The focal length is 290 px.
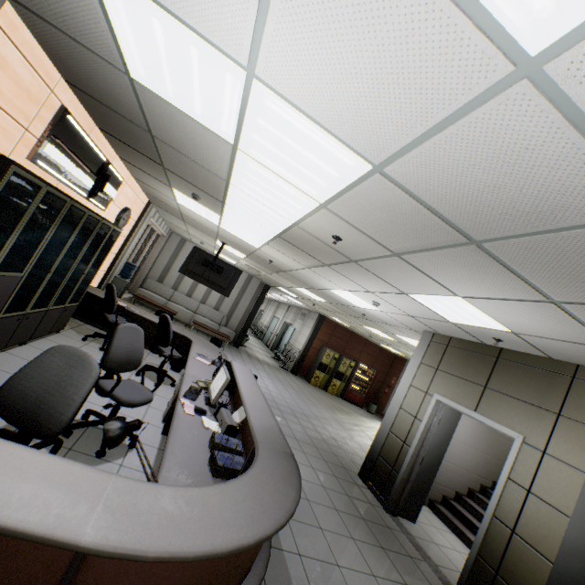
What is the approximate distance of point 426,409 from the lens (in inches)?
209

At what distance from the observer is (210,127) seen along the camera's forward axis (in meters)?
2.61

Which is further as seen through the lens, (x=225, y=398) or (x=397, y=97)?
(x=225, y=398)

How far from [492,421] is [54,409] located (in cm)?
509

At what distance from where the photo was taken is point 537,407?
3846 mm

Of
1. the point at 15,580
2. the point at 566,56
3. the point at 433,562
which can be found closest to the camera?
the point at 15,580

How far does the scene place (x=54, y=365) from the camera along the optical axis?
2.04 meters

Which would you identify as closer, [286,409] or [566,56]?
[566,56]

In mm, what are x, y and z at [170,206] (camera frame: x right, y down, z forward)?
(-2971, -2103, 7121)

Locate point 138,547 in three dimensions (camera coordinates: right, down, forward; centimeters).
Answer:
(-50, 82, 94)

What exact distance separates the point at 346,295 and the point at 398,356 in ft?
34.7

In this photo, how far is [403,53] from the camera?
4.05 ft

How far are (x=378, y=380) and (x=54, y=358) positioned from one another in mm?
15839

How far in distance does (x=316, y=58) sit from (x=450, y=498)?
8.05 m

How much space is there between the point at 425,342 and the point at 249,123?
214 inches

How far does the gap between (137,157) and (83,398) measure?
3995 millimetres

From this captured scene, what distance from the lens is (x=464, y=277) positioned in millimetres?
2947

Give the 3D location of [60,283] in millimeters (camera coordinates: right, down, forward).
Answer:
(-3432, -129, 4332)

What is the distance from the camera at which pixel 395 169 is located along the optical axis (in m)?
1.94

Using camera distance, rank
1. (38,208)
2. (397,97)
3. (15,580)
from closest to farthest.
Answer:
(15,580), (397,97), (38,208)

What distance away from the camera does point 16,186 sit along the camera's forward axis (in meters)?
2.60

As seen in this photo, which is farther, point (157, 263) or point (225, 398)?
point (157, 263)

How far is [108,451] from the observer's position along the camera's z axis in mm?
3102
